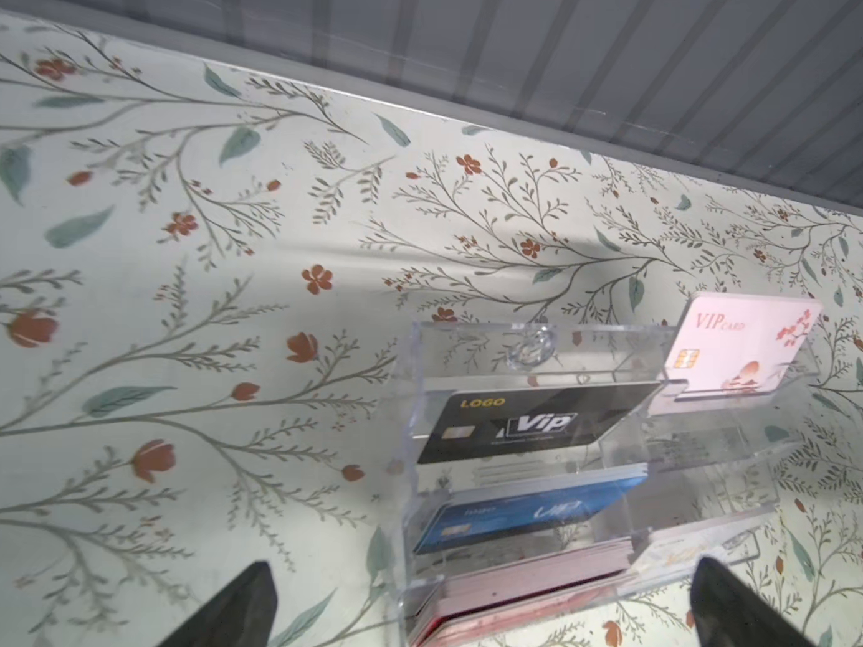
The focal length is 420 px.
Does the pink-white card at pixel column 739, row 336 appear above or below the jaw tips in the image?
In the image, the pink-white card at pixel column 739, row 336 is above the jaw tips.

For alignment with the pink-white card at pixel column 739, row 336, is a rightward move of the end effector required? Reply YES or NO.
YES

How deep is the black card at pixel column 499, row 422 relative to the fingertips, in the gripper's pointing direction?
6.3 centimeters from the fingertips.

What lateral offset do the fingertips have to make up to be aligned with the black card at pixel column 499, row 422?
That's 0.9 centimeters to the right.

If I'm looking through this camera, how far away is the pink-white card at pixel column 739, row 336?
18.9 centimeters.

